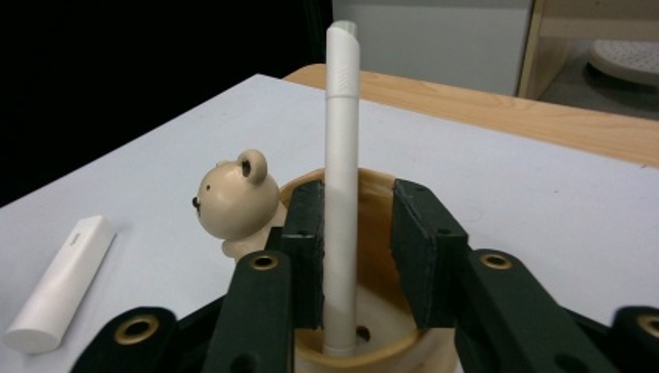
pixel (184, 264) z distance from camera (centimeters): 21.6
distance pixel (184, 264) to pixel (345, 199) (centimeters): 16.0
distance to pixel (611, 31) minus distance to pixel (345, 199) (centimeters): 90.5
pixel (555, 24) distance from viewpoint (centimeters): 106.7
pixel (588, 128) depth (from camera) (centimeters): 28.0
